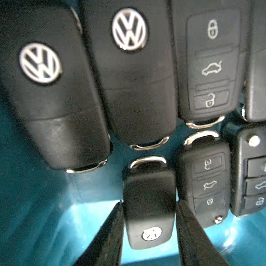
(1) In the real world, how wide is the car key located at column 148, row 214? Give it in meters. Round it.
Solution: 0.03 meters
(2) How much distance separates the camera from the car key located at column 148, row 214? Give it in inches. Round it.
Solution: 3 inches
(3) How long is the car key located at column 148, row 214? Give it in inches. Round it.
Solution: 2 inches
